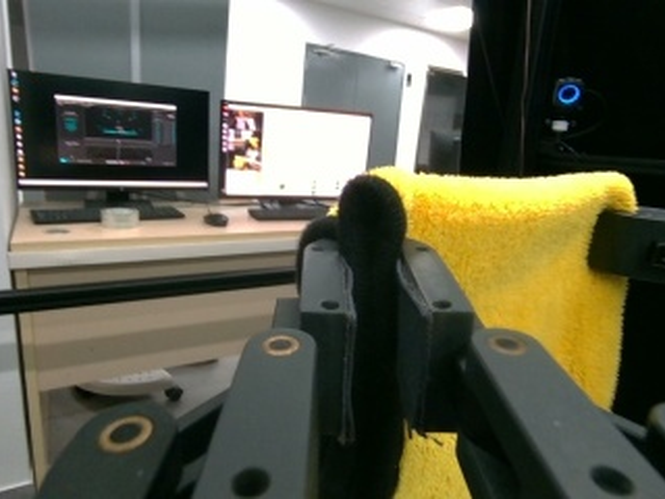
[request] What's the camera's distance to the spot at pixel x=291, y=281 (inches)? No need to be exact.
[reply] approximately 45 inches
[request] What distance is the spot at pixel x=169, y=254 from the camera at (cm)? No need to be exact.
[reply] approximately 123 centimeters
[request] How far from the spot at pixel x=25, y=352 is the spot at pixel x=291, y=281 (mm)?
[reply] approximately 713 millimeters
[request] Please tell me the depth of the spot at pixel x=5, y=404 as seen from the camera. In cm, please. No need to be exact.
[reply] approximately 112 centimeters
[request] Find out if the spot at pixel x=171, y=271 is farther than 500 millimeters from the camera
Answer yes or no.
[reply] yes
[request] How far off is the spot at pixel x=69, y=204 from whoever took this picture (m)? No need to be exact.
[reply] approximately 1.48 meters
